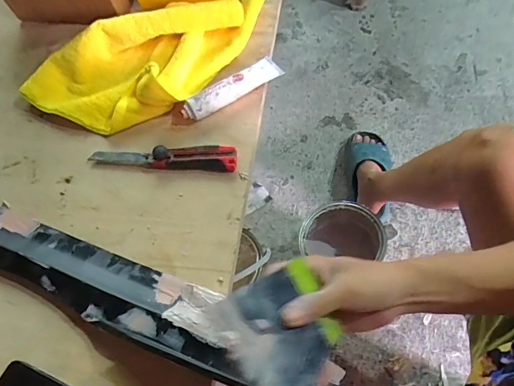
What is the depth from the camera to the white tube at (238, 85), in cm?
59.7
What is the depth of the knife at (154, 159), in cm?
56.1
